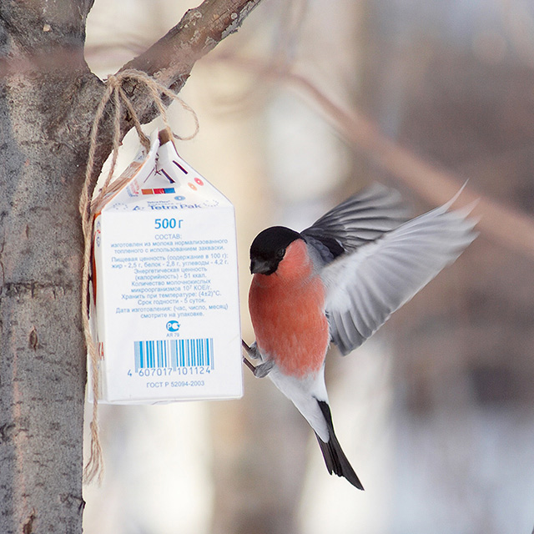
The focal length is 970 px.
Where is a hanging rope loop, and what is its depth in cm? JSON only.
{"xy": [89, 213], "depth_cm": 54.9}
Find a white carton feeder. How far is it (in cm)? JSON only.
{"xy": [164, 285], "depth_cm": 52.2}
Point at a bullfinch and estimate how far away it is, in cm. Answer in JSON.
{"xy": [341, 292], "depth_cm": 67.8}
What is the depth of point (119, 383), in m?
0.515
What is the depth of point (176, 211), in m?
0.525
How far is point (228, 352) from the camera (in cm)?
52.2
